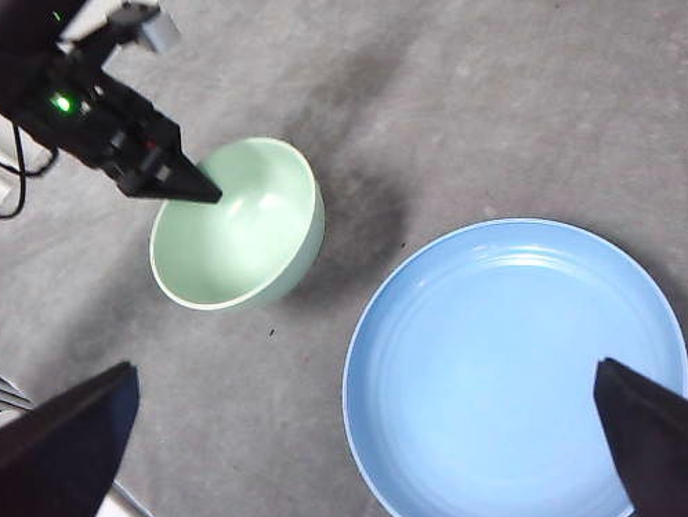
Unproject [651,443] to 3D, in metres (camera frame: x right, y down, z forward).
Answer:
(0.049, 0.030, 0.100)

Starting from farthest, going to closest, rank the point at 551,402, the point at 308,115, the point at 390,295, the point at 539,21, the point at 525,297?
the point at 308,115
the point at 539,21
the point at 390,295
the point at 525,297
the point at 551,402

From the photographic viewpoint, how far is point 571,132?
435 mm

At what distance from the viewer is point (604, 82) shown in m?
0.441

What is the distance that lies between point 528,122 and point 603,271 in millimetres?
143

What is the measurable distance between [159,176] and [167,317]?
148 millimetres

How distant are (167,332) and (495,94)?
331 mm

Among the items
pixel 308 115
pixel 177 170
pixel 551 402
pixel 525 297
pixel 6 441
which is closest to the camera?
pixel 6 441

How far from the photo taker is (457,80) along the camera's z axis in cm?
50.9

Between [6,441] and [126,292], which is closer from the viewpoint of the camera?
[6,441]

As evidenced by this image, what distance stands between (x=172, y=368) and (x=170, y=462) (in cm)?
7.5

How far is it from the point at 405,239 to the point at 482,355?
112 mm

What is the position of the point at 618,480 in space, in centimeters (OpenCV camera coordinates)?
(14.0, 11.3, 32.1)

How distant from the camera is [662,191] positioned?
384mm

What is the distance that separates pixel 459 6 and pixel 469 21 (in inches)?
0.99

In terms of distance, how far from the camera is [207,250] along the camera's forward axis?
1.589 feet

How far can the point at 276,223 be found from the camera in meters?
0.483

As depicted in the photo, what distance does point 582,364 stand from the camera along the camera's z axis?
0.359 m

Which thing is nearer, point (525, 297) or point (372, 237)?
point (525, 297)

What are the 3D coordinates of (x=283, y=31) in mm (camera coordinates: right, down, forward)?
(-64, -244, 662)

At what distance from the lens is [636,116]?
0.416m

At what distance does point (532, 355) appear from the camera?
37.3 cm

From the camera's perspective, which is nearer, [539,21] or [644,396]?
[644,396]
